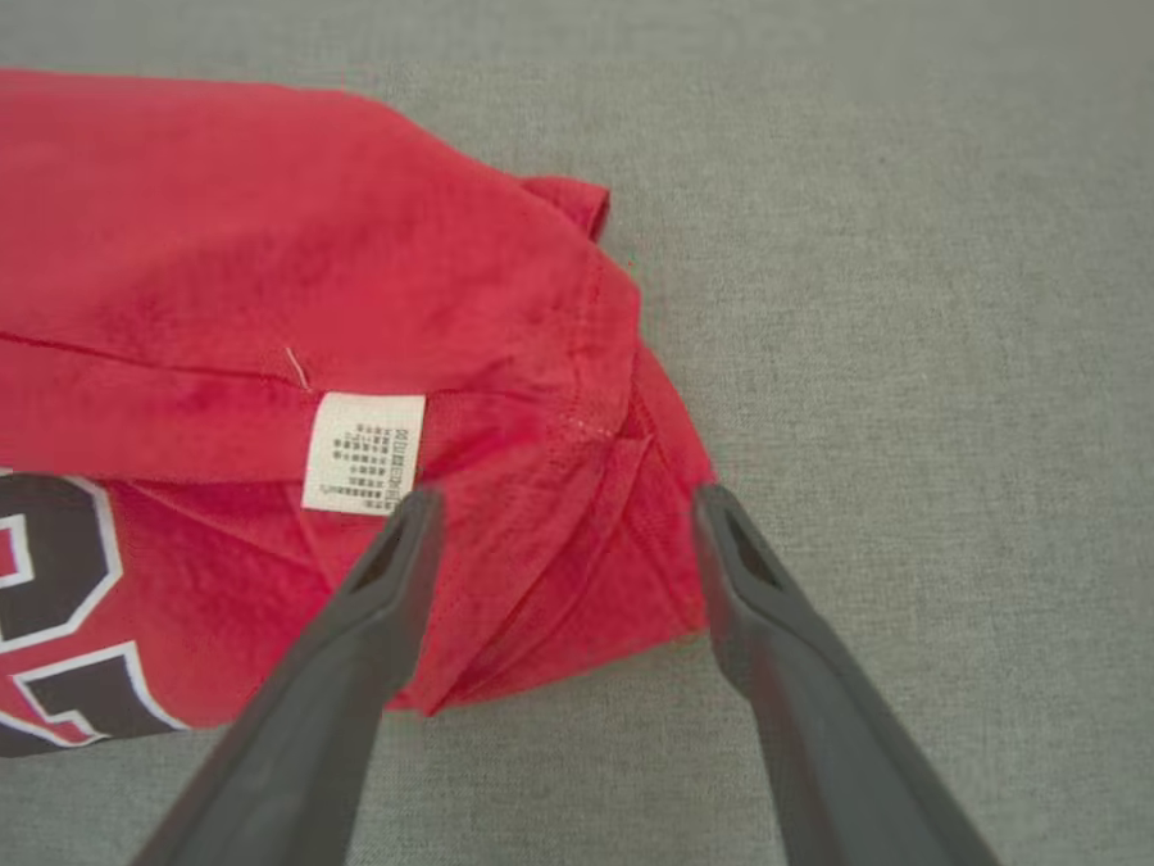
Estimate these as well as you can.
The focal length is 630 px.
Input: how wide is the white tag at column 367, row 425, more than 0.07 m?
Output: no
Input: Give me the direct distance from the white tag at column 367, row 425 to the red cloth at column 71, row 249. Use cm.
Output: 9.2
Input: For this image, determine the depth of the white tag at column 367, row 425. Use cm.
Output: 16.0
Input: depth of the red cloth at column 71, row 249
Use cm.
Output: 15.9
